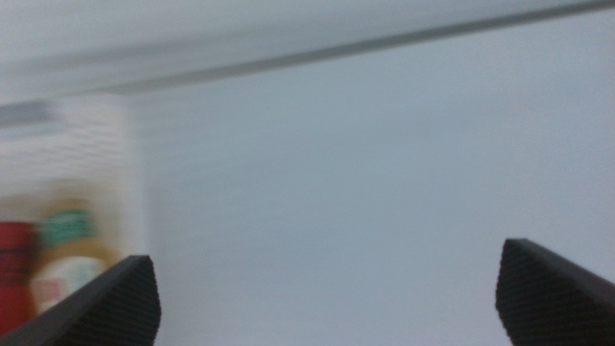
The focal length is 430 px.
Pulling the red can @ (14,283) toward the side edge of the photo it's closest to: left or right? Left.
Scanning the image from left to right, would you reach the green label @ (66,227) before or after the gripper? Before.
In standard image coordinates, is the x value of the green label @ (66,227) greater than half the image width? No.
